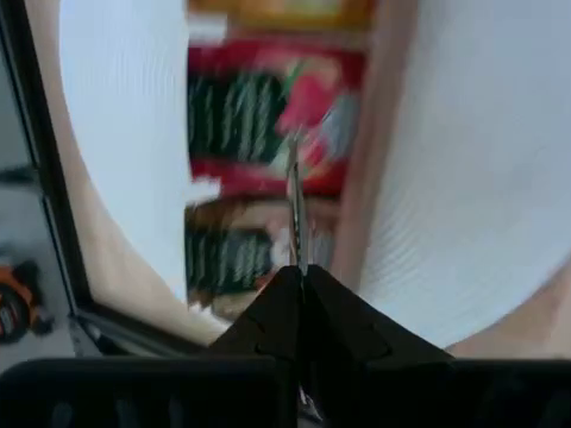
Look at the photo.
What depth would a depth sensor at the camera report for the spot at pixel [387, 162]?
0.216 m
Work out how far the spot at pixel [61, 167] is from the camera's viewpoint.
0.355 m
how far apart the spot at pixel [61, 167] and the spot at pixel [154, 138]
0.132 m
